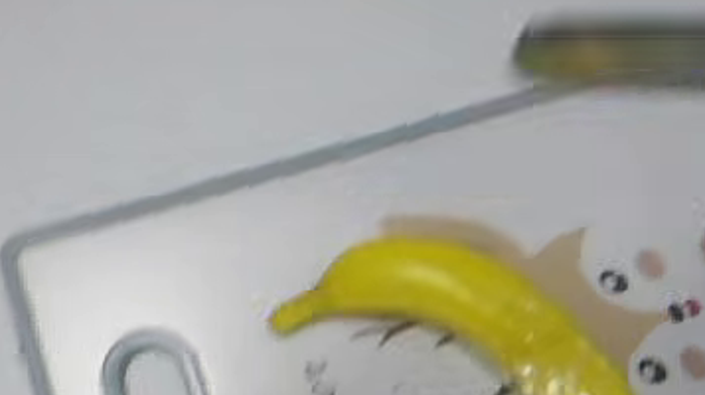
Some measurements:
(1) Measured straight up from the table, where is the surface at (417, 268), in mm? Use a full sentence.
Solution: Relative to the table, the height of the surface at (417, 268) is 35 millimetres.
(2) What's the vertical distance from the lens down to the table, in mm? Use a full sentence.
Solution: The lens's height over the table is 395 millimetres.
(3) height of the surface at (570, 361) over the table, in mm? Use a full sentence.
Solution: Relative to the table, the height of the surface at (570, 361) is 36 millimetres.
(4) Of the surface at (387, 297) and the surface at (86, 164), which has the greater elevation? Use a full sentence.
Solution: Of the surface at (387, 297) and the surface at (86, 164), the surface at (387, 297) is higher.
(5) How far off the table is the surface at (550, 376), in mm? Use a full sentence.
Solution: Measured up from the table, the surface at (550, 376) is at 35 millimetres.
